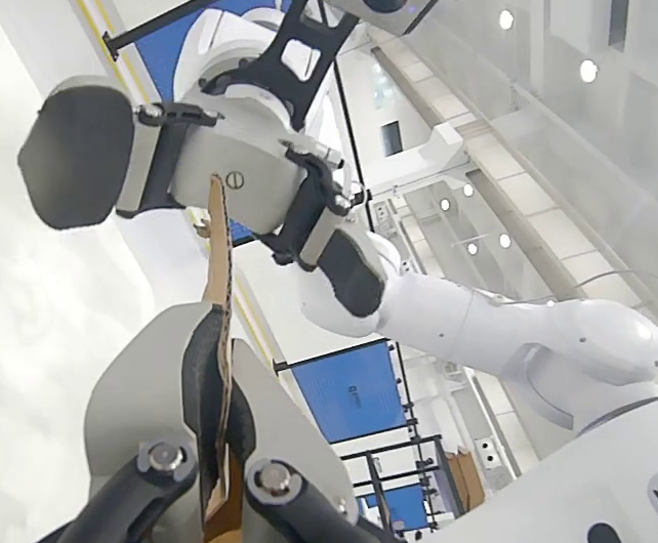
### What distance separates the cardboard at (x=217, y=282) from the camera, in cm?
13.3cm

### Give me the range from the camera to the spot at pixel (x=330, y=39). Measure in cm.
26.9cm

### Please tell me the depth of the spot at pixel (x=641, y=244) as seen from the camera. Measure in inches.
204.4in

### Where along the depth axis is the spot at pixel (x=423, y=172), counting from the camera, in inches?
274.5in

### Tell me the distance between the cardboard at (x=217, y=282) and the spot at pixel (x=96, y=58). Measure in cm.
293.7cm

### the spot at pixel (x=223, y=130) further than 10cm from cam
yes

